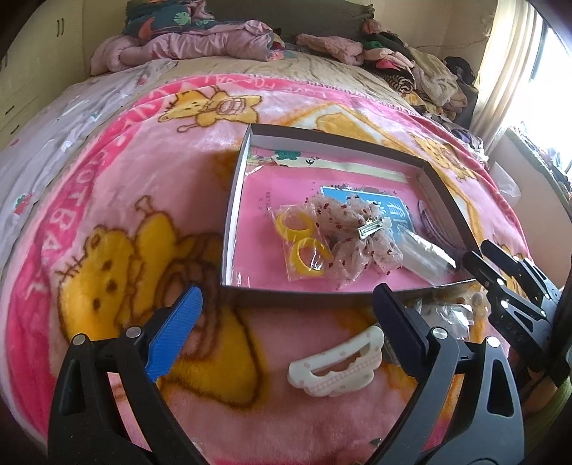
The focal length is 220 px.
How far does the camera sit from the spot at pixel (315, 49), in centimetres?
about 117.5 centimetres
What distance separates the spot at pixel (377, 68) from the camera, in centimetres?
about 117.5 centimetres
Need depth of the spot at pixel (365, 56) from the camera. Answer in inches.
about 47.0 inches
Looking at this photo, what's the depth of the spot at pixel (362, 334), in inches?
about 5.6 inches
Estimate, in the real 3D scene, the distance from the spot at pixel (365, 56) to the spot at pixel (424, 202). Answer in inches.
about 62.0 inches
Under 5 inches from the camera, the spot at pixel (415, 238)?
no
